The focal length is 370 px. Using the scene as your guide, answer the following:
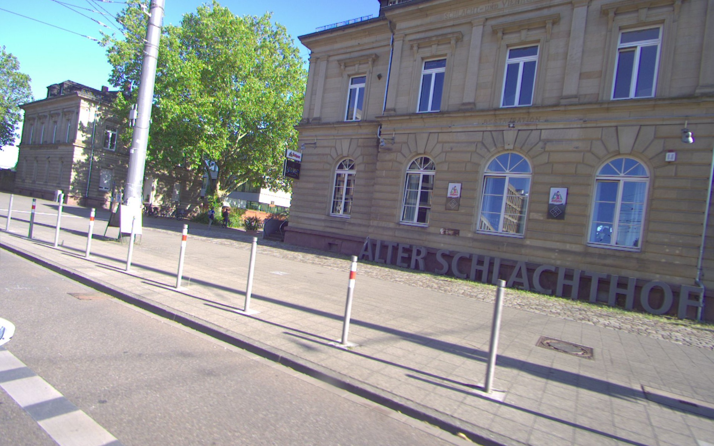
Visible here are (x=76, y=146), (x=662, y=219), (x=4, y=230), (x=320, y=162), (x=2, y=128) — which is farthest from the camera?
(x=2, y=128)

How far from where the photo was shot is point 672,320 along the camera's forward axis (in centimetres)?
949

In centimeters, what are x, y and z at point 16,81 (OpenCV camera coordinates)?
(-3928, -1667, 4211)

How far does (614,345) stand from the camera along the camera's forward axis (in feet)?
20.3

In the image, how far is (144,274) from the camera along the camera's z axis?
752 centimetres

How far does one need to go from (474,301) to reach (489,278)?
174 inches

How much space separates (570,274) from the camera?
1142cm

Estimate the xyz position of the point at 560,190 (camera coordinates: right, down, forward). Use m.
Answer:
(6.47, -1.32, 11.78)

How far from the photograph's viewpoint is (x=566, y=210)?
11633 mm

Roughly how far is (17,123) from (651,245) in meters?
64.6

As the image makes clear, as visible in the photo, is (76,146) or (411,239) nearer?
(411,239)

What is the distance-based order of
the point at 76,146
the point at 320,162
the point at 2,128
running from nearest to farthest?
1. the point at 320,162
2. the point at 76,146
3. the point at 2,128

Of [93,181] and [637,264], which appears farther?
[93,181]

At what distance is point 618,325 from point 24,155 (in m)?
55.2

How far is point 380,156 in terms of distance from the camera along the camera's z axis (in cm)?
1555

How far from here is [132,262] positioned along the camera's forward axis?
861 cm

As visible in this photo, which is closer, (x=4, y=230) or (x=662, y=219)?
(x=662, y=219)

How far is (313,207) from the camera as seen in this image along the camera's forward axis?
18057mm

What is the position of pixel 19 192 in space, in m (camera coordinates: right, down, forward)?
(-37.89, -4.38, 41.00)

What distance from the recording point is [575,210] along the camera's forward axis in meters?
11.5

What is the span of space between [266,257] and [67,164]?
3285 centimetres

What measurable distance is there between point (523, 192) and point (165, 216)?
32567mm

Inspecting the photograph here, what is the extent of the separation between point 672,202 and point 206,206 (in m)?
44.8
